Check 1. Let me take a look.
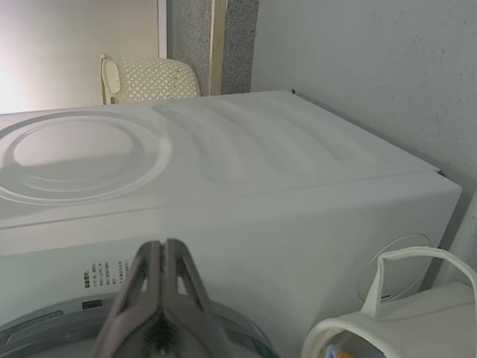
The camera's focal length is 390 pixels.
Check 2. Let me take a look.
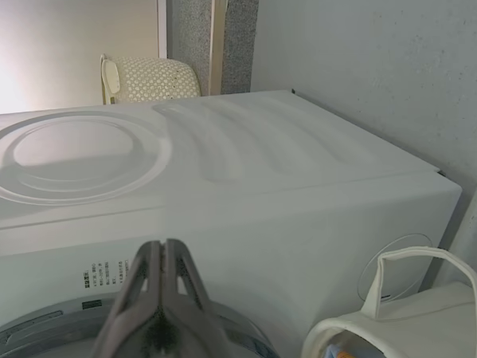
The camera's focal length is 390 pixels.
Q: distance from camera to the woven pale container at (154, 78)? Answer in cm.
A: 101.5 cm
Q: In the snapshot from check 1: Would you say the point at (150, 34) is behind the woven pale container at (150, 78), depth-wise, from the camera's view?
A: yes
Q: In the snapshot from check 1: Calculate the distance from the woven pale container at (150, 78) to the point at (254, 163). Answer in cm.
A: 58.5 cm
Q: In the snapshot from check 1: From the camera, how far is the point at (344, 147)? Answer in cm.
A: 61.1 cm
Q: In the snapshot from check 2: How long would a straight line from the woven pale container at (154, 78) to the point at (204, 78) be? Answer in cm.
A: 13.4 cm
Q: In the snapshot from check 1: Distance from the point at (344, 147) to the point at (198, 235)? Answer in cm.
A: 30.4 cm
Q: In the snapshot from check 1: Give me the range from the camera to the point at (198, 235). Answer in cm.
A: 39.8 cm
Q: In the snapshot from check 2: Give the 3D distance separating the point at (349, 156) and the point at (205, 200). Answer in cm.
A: 24.5 cm
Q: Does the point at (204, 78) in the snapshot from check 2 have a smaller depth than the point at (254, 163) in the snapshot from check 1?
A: no
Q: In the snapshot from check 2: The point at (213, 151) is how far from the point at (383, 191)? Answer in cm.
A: 21.9 cm
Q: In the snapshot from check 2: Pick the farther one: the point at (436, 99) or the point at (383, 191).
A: the point at (436, 99)
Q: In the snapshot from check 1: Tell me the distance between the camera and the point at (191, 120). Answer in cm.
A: 66.0 cm
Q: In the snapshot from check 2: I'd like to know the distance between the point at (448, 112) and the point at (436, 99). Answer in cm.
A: 2.8 cm
